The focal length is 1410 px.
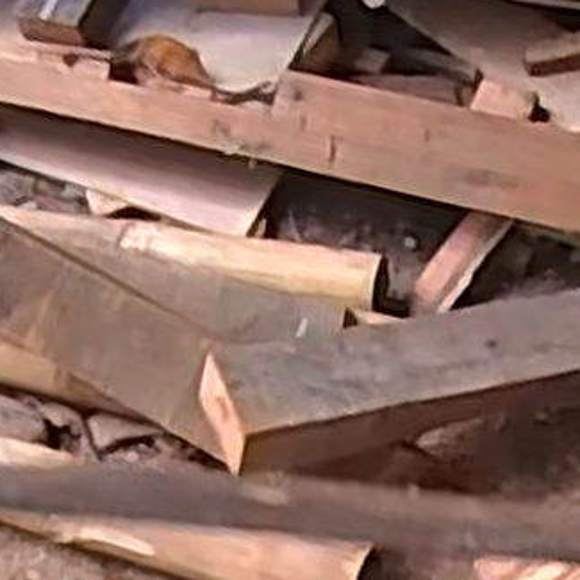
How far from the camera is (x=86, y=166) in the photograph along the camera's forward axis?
3.272 feet

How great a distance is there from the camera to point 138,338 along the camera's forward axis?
0.82 metres

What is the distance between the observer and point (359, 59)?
3.367 feet

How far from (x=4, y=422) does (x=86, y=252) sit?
0.13 meters

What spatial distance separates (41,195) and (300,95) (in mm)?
227

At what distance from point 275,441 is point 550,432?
0.21 metres

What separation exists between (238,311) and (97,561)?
173 mm

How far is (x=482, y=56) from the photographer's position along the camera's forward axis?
1003mm

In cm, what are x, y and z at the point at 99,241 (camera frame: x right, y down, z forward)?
(-11.8, -2.9, 89.6)

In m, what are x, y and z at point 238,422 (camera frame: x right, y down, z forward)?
(-0.027, 0.069, 0.739)

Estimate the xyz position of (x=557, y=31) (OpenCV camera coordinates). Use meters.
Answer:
(0.189, -0.183, 0.992)

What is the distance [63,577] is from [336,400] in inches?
8.15

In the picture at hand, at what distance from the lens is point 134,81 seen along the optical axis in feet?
3.15

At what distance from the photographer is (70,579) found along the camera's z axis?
83.2 cm

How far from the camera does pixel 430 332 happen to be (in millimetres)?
804

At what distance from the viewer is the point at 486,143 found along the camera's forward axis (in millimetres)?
868

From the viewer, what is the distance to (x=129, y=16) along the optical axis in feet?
3.37
